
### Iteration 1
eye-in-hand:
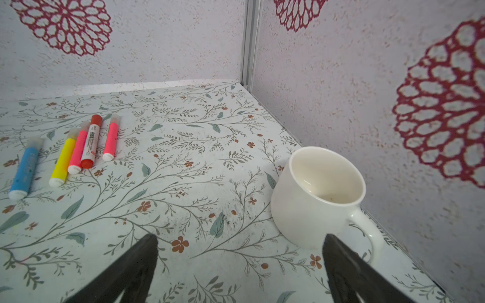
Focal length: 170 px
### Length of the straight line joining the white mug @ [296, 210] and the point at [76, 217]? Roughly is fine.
Close to 27 centimeters.


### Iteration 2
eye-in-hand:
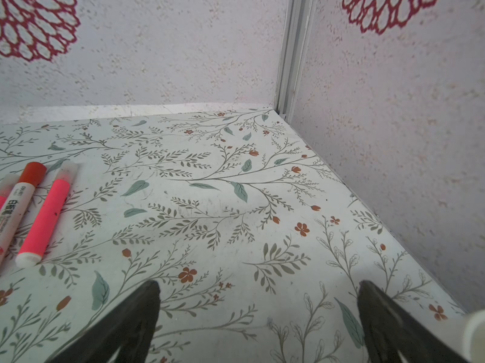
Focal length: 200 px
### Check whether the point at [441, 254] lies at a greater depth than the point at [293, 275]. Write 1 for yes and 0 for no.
1

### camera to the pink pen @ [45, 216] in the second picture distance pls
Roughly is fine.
22 centimeters, roughly.

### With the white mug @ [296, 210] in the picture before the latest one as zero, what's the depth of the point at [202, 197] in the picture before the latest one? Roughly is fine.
Around 7 centimeters deeper.

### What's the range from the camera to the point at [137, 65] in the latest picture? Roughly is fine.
It's roughly 40 centimeters from the lens.

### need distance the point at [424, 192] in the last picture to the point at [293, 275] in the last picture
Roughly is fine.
I get 20 centimeters.

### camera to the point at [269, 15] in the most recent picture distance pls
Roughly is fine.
40 centimeters or so.

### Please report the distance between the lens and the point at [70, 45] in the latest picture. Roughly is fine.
About 36 centimeters from the camera.

